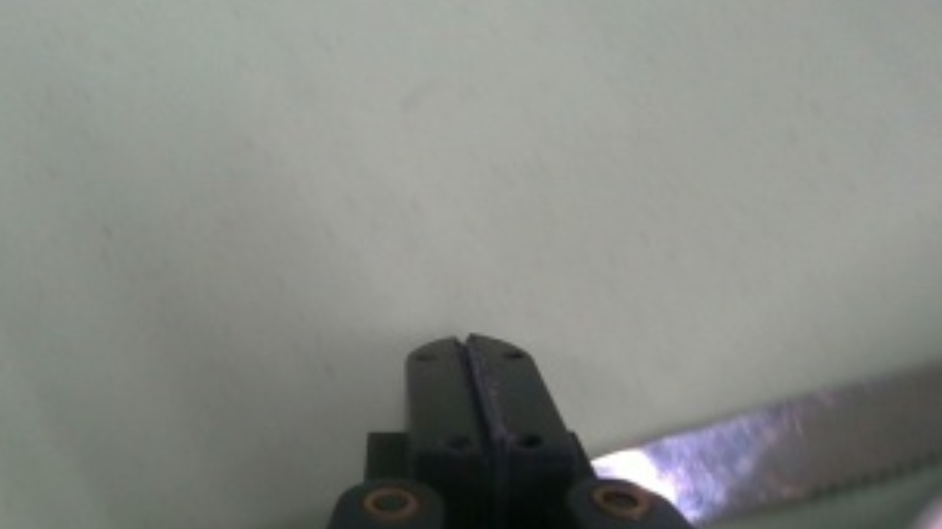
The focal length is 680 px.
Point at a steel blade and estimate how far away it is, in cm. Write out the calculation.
Pixel: (844, 437)
Edge pixels: (824, 390), (849, 483)
Span in pixels = √((849 − 824)² + (483 − 390)²) = 96 px
Physical span ≈ 1.5 cm
Depth = focal length × physical span / span in pixels = 680 × 1.5 / 96 = 10.6 cm
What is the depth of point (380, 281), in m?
0.116
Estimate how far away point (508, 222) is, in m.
0.115
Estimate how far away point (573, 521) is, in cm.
6.7
